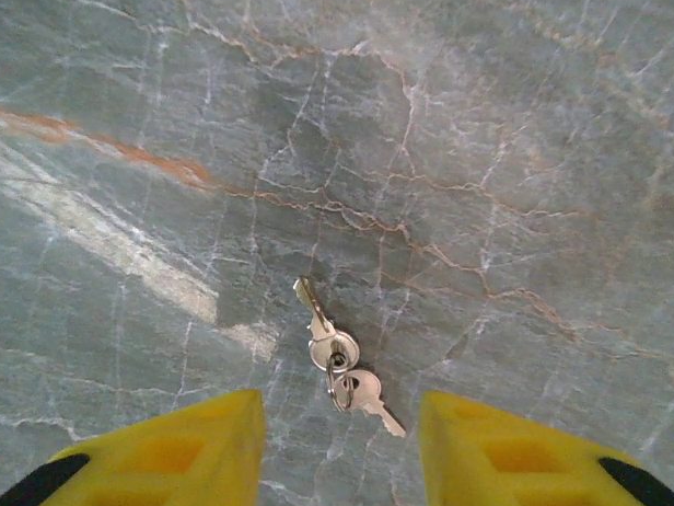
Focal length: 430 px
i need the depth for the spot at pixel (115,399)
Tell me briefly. The camera sees the spot at pixel (115,399) at a depth of 5 inches.
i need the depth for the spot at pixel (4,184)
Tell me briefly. The camera sees the spot at pixel (4,184) at a depth of 4 inches.
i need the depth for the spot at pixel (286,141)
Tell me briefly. The camera sees the spot at pixel (286,141) at a depth of 4 inches.
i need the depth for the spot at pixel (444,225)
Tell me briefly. The camera sees the spot at pixel (444,225) at a depth of 4 inches.
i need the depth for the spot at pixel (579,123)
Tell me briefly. The camera sees the spot at pixel (579,123) at a depth of 4 inches.
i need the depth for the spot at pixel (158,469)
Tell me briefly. The camera sees the spot at pixel (158,469) at a depth of 3 inches.
